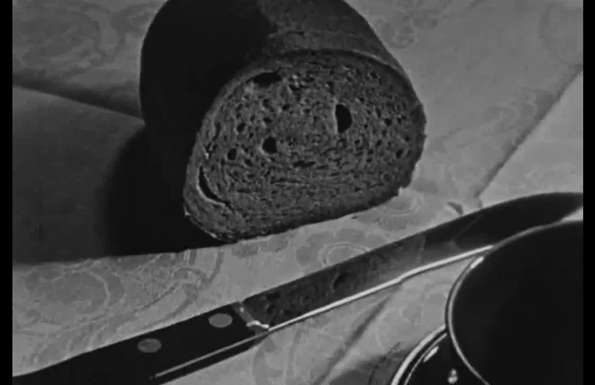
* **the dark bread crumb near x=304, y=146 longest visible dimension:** 110 millimeters
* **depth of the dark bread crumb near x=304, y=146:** 509 millimeters
